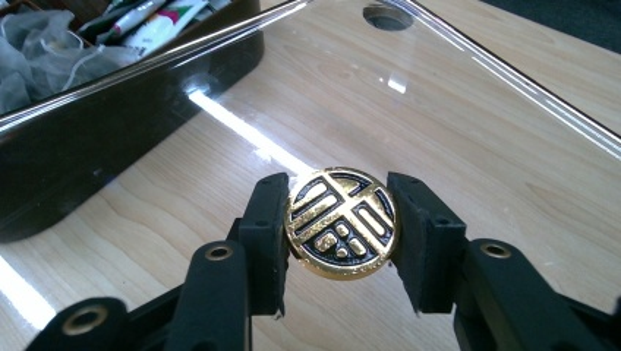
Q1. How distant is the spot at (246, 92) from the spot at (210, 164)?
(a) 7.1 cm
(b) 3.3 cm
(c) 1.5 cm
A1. (a) 7.1 cm

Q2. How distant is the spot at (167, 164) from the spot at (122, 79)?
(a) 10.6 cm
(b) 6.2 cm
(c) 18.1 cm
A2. (b) 6.2 cm

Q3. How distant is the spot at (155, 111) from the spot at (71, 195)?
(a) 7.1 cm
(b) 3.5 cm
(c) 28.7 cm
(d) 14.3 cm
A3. (a) 7.1 cm

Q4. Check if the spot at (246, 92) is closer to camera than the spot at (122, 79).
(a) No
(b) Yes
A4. (a) No

